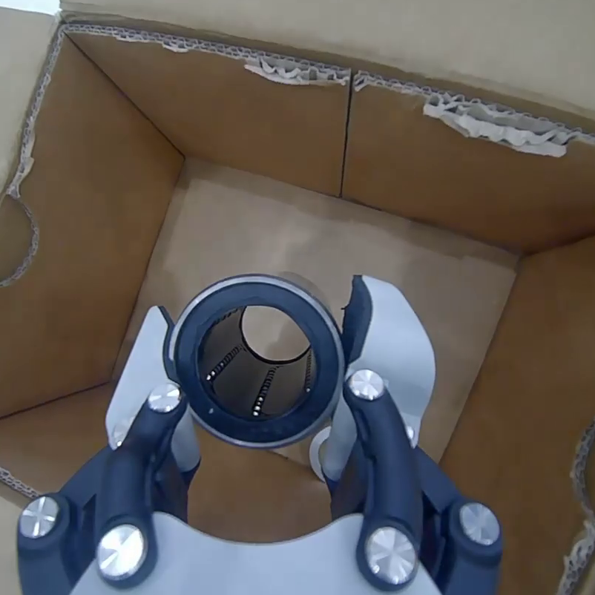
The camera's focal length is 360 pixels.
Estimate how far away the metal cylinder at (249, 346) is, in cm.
9.9
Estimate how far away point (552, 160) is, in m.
0.136
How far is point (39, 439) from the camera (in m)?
0.206
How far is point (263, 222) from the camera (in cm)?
29.0
